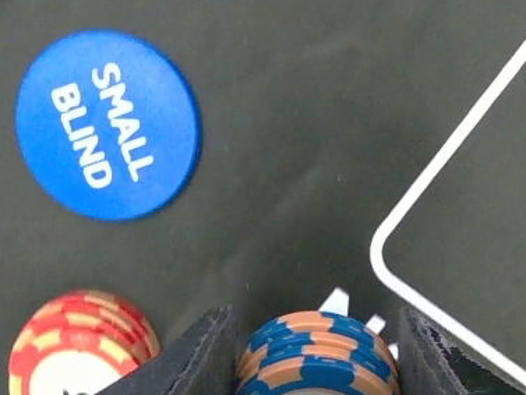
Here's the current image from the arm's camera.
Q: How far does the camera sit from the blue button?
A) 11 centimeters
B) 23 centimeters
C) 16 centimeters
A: C)
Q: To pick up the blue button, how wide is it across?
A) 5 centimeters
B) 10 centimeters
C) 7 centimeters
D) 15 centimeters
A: A)
